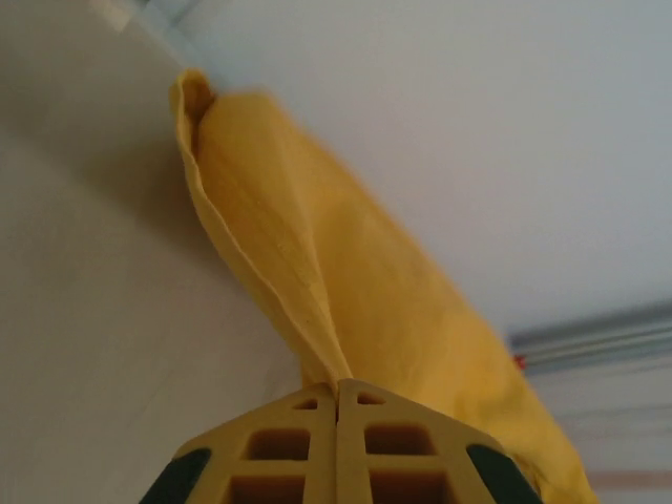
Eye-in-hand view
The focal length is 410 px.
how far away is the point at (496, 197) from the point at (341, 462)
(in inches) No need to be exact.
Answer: Close to 28 inches.
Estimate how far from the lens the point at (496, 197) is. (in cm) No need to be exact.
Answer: Depth: 69 centimetres.
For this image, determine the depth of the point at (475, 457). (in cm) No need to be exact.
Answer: Looks like 6 centimetres.
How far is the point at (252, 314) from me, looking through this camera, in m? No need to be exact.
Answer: The point at (252, 314) sits about 0.43 metres away.
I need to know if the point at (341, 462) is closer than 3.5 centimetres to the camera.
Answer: No.
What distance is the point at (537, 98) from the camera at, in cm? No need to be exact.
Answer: Depth: 55 centimetres.
